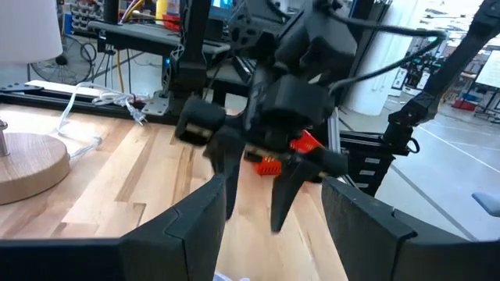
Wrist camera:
Estimate the straight-line distance from the gripper tips to the red basket at 268,167. I need it in inches. Tell me briefly. Around 14.4 in to the red basket at 268,167.
